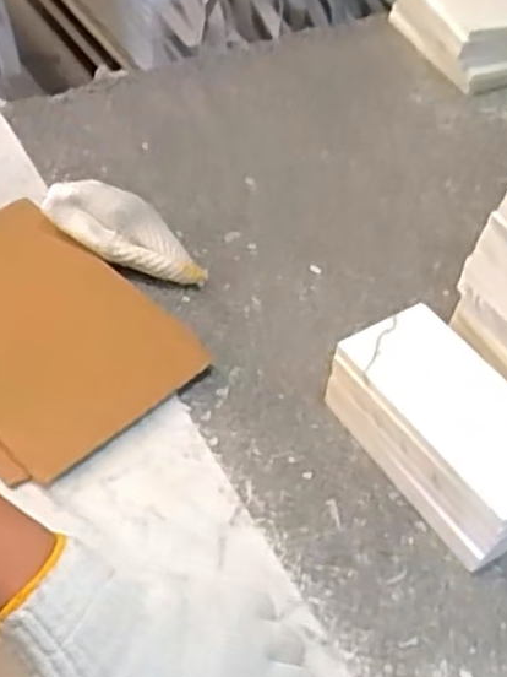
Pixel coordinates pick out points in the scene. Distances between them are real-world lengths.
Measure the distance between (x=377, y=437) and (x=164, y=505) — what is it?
14.7cm

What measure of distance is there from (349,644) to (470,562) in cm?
9.4

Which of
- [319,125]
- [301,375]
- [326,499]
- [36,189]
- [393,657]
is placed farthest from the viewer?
[319,125]

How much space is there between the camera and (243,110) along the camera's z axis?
0.814 meters

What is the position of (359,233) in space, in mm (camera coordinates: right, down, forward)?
(88, -88, 708)

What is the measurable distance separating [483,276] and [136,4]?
152.0 cm

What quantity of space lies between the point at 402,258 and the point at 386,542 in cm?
26.1

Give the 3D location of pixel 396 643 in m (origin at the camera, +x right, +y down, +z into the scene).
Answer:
(0.081, 0.174, 0.482)

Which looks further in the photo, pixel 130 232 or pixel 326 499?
pixel 130 232

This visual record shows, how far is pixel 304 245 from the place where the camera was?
0.688 meters

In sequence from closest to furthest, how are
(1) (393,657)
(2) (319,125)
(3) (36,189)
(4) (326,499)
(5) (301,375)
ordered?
(1) (393,657) → (4) (326,499) → (5) (301,375) → (3) (36,189) → (2) (319,125)

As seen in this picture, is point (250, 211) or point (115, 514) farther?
point (250, 211)

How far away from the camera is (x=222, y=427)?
560 millimetres

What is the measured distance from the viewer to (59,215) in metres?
0.615

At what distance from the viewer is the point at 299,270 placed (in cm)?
67.0

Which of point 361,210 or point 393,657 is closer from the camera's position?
point 393,657

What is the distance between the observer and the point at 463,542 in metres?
0.512

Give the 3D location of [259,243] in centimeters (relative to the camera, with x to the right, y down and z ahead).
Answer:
(0.4, -7.7, 68.5)

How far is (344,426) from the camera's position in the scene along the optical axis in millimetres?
579

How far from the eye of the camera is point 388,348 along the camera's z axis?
55.3 cm

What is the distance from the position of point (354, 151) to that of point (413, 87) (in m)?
0.139

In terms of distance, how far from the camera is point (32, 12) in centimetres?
234.6

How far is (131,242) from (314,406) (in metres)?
0.182
